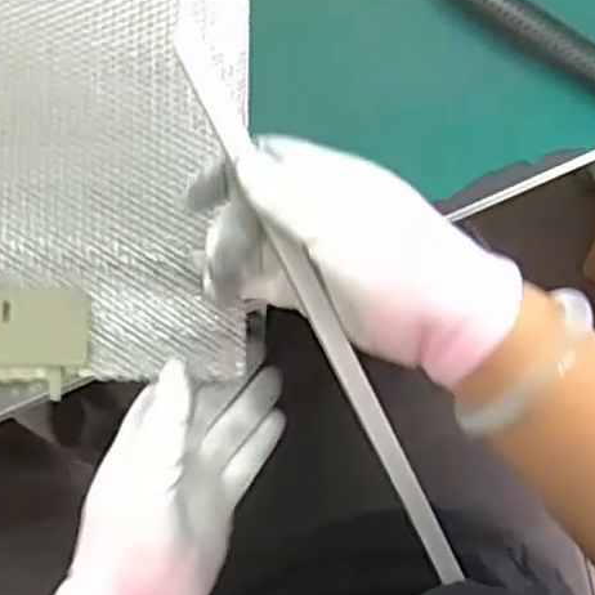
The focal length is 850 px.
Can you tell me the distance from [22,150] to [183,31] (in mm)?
134

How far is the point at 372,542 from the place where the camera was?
0.521 m

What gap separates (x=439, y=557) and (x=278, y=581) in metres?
0.137

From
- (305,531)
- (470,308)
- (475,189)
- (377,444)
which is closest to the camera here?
(470,308)

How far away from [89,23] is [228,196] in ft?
0.507

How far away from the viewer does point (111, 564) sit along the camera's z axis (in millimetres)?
374

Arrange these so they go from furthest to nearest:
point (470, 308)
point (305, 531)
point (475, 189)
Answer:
point (305, 531)
point (475, 189)
point (470, 308)

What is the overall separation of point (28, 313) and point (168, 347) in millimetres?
75

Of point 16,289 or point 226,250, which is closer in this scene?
point 226,250

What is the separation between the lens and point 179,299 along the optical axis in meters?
0.449

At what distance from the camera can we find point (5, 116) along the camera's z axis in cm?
46.3

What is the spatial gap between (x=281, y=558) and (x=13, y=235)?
0.261 meters

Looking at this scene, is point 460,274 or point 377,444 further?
point 377,444

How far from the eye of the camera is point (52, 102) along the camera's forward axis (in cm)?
46.8

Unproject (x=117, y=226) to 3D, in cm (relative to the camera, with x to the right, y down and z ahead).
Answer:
(-9.7, -3.8, 45.4)

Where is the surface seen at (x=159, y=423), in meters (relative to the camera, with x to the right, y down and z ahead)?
(-0.065, 0.059, 0.392)

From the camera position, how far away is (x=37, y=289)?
439 millimetres

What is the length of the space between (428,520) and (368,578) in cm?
10.6

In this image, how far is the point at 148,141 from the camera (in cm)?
46.9

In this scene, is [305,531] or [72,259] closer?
[72,259]

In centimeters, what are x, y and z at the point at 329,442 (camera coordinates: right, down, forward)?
(2.0, 9.4, 54.2)

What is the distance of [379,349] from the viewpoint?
40.0cm

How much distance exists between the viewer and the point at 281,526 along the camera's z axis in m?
0.538
